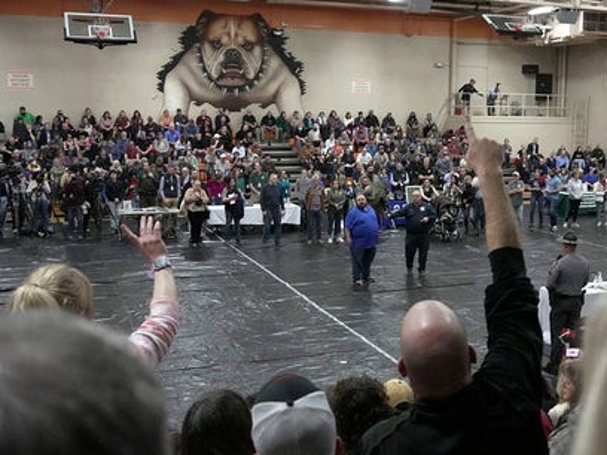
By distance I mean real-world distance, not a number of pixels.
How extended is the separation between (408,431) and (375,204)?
16487 millimetres

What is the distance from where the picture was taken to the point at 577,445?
103cm

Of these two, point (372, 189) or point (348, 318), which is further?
point (372, 189)

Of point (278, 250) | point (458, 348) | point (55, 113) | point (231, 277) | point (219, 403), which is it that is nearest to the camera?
point (458, 348)

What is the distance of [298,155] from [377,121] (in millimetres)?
3719

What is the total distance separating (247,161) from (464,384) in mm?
20438

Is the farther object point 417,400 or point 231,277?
point 231,277

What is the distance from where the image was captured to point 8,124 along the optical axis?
82.7ft

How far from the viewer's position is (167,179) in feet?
61.9

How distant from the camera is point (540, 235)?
17943mm

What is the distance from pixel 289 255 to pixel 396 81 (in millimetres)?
15267

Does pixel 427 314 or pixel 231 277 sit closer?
pixel 427 314

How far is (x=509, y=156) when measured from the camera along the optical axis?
27640 millimetres

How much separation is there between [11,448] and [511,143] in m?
29.4

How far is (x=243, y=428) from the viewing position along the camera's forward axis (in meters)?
2.84

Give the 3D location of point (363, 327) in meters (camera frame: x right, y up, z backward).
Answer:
(0.81, -1.34, -10.23)

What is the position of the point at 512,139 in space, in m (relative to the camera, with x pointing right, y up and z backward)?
(8.00, 3.40, -28.89)

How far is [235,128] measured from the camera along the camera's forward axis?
27.5m

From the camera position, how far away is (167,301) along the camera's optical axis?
2.85 metres

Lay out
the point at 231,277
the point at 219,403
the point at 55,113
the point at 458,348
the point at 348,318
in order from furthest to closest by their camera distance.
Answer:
the point at 55,113
the point at 231,277
the point at 348,318
the point at 219,403
the point at 458,348

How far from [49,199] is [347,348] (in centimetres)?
1134

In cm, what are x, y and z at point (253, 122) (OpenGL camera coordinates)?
(-171, 363, -2685)

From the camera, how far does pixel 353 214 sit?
12.8 metres
